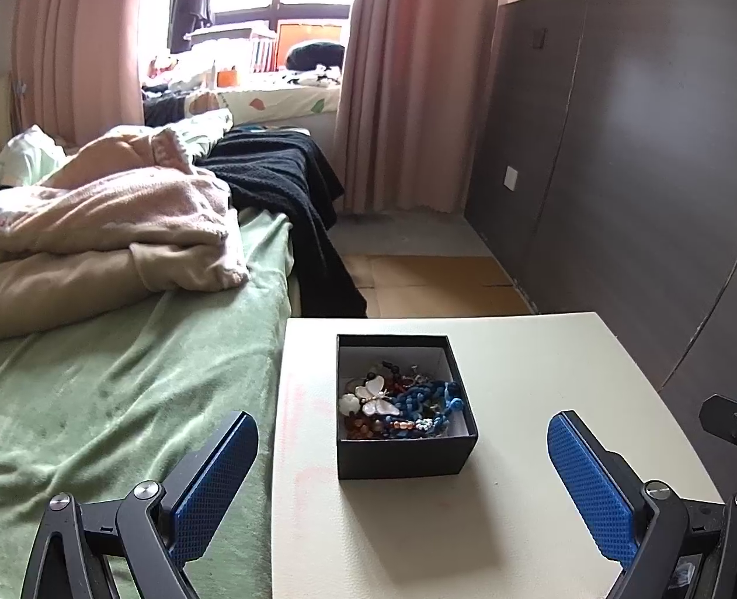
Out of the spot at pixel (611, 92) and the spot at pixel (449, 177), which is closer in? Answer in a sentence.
That would be the spot at pixel (611, 92).
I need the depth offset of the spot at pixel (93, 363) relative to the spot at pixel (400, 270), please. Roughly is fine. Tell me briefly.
Estimated -1.0 metres.
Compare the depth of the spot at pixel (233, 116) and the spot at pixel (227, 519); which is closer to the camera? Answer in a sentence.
I'd say the spot at pixel (227, 519).
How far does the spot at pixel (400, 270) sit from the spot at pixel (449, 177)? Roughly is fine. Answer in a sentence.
It's about 0.6 metres.
